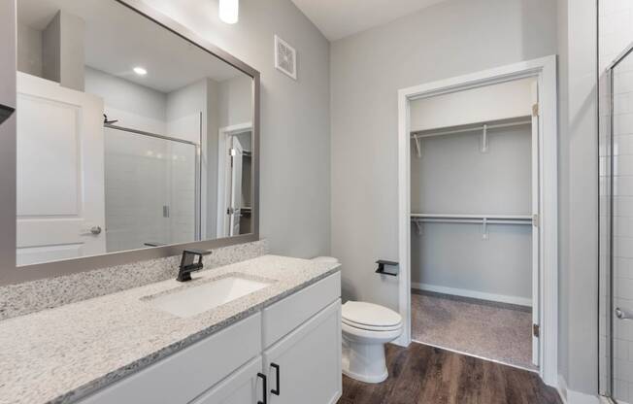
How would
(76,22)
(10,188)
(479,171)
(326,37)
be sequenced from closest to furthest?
(10,188)
(76,22)
(326,37)
(479,171)

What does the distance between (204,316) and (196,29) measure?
1.36 m

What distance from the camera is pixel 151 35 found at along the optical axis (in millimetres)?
1204

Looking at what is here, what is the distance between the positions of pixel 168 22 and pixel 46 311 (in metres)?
1.22

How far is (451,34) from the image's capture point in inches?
79.8

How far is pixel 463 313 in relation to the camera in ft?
8.89

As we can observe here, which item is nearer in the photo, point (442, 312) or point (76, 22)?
point (76, 22)

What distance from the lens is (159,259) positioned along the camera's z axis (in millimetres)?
1188

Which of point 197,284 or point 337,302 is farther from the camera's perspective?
point 337,302

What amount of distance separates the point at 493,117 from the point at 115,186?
311cm

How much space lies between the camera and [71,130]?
953mm

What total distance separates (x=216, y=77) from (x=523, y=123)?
2.91 metres

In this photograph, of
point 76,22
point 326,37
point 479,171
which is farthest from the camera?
point 479,171

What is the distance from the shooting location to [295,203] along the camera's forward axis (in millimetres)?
2094

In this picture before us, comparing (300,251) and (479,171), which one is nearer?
(300,251)

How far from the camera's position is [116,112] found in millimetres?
1099

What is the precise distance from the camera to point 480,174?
3.03 metres

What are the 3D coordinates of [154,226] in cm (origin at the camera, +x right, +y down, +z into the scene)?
(-71, 11, 121)

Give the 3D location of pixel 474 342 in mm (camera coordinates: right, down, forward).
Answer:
(1255, 1116, 2180)

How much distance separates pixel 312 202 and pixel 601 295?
5.93 feet

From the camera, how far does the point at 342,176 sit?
2516mm

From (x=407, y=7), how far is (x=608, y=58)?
4.29 feet

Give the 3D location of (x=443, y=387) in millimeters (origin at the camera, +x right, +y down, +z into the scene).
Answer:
(781, 1146, 1689)
